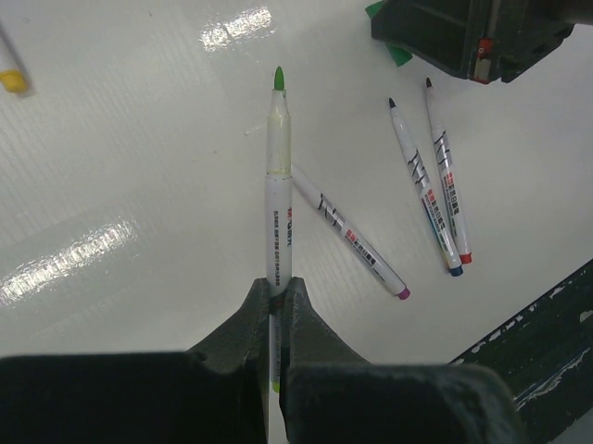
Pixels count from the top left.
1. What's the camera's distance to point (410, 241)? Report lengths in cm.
26 cm or so.
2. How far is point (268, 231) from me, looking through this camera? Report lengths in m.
It's roughly 0.13 m from the lens.
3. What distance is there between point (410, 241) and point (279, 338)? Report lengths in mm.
Just about 169 mm.
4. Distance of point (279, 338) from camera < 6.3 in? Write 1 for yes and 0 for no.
1
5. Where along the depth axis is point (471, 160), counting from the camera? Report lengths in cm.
Depth: 27 cm.
